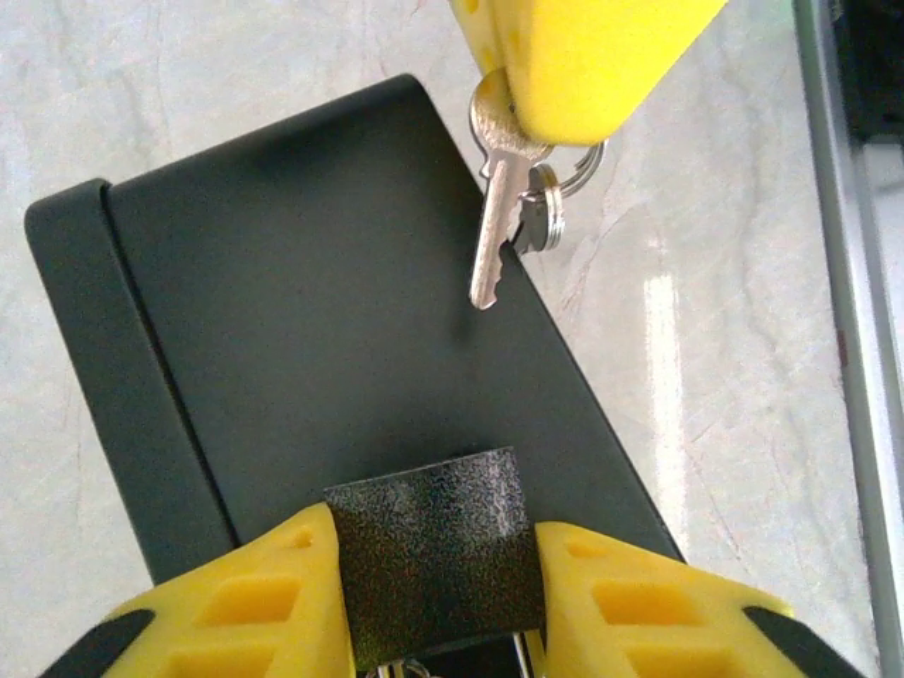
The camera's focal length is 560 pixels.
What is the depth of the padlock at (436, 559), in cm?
8.0
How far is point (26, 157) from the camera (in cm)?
29.9
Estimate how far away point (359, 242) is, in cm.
10.9
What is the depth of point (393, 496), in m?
0.08
